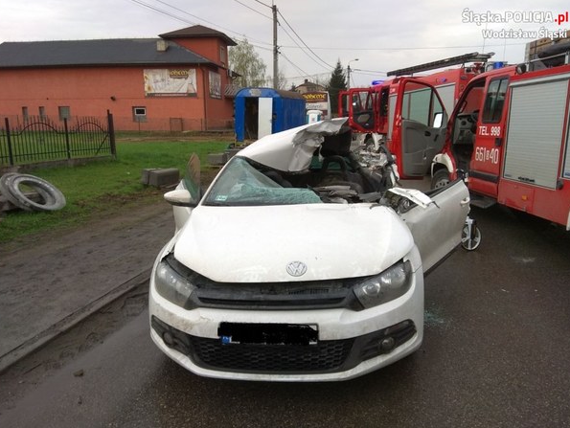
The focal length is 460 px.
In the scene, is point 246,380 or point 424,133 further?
point 424,133

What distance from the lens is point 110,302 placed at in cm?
440

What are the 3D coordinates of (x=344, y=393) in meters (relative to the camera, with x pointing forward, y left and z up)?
(2.86, -0.37, -1.12)

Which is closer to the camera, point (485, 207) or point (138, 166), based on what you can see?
point (485, 207)

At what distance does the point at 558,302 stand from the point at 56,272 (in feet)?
17.1

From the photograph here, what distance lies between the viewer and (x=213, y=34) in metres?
40.6

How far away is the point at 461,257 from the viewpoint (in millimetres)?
5747

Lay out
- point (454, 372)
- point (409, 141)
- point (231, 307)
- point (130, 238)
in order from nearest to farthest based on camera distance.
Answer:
point (231, 307) → point (454, 372) → point (130, 238) → point (409, 141)

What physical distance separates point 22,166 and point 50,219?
4.32 m

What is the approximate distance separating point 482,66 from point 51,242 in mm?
12254

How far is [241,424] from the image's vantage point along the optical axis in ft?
8.54

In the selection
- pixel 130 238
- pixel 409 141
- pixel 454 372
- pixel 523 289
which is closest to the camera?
pixel 454 372

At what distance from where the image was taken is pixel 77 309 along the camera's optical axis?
419 cm

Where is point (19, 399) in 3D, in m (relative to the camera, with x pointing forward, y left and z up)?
(2.95, 1.71, -1.20)

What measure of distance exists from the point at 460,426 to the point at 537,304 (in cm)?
223

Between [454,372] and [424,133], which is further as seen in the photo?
[424,133]

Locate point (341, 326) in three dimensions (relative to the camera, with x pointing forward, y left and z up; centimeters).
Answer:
(248, -31, -61)

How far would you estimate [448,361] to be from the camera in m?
3.24

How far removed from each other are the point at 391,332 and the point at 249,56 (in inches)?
2425

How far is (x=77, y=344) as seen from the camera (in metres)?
3.67

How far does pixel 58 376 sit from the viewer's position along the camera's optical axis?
320 centimetres

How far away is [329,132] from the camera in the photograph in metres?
4.81

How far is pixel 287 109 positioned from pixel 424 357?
17.8 meters
